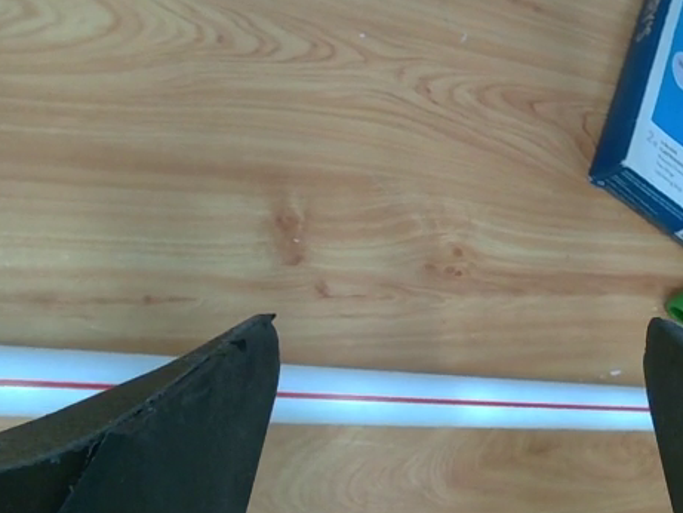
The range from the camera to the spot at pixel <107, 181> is 30 cm.
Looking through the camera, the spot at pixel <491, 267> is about 35 cm away.
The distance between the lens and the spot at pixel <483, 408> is 30 cm.
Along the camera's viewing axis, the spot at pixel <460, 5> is 37 cm out.
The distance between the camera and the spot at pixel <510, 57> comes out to 38 cm.
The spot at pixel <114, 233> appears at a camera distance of 29 cm.
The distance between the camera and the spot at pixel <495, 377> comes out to 34 cm.
